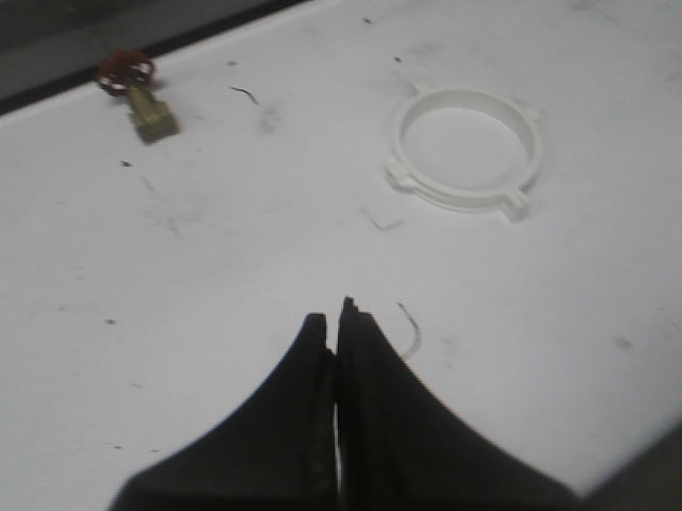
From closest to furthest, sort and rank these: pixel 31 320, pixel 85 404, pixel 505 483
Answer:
1. pixel 505 483
2. pixel 85 404
3. pixel 31 320

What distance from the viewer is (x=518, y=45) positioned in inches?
20.43

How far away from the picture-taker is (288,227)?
0.411 m

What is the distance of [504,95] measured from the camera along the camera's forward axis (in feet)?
1.584

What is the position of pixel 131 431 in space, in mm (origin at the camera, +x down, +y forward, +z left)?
(125, 330, 132)

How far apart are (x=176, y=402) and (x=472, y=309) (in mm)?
208

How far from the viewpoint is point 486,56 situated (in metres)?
0.511

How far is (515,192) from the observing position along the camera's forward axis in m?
0.404

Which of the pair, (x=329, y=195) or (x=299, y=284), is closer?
(x=299, y=284)

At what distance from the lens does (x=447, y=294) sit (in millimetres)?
375

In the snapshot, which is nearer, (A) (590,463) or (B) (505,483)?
(B) (505,483)

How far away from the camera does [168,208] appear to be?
424mm

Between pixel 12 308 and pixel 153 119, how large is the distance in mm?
182

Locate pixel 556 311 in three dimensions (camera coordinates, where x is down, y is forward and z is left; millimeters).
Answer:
(55, 366, -150)

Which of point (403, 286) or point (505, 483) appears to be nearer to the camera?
point (505, 483)

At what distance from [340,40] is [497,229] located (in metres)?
0.259

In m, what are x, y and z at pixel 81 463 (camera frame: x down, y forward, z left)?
(0.141, 0.320, 0.158)

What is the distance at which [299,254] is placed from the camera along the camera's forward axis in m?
0.397

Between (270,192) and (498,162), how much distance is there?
0.193 metres

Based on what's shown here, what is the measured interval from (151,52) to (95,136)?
10.9cm

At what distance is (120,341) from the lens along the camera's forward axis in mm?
363

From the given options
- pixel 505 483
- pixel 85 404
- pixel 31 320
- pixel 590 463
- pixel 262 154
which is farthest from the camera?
pixel 262 154

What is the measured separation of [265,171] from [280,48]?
157mm
